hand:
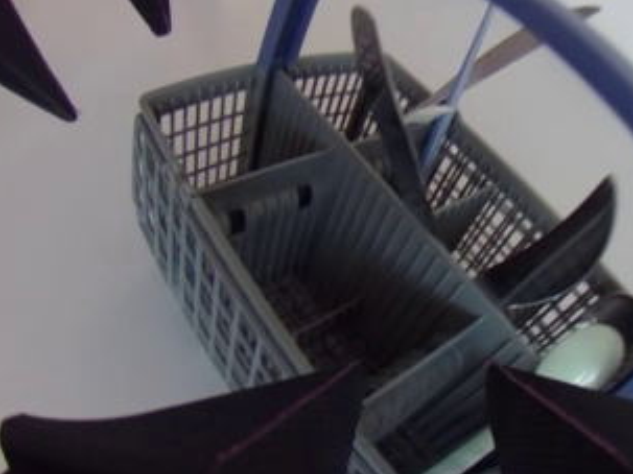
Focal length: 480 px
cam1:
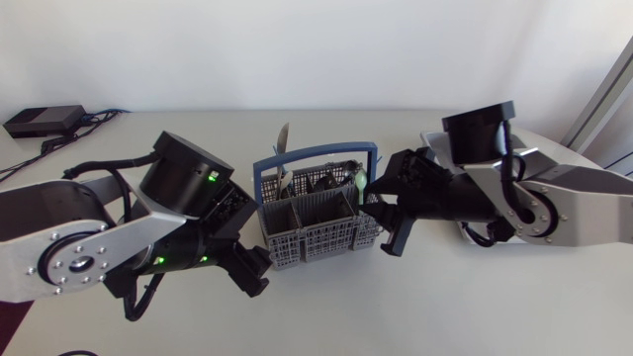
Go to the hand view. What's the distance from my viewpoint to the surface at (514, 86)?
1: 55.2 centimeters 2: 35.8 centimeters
1

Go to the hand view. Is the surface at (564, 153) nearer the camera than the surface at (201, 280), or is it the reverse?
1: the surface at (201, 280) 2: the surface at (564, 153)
1

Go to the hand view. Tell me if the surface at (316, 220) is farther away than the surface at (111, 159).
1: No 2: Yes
1

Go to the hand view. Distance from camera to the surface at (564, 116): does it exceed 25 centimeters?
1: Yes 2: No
1

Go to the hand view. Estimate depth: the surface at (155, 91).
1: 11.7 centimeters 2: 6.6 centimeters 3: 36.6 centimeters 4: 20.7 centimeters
4

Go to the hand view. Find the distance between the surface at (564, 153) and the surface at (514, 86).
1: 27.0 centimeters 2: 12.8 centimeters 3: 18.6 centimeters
2

